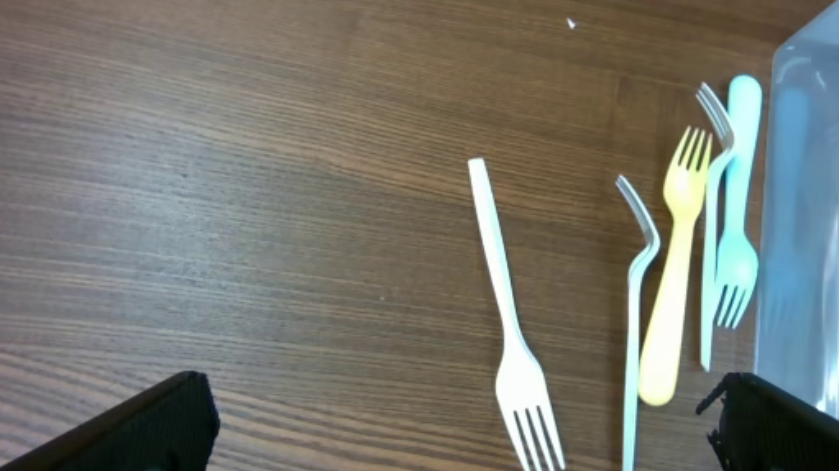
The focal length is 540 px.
Query: Does the yellow fork at (687, 174) come before or after the image centre in a left-to-right scan?
a. after
b. before
Result: a
Query: Which of the two gets the smaller horizontal pixel coordinate, the yellow fork at (687, 174) or the white fork at (522, 394)?
a. the yellow fork
b. the white fork
Result: b
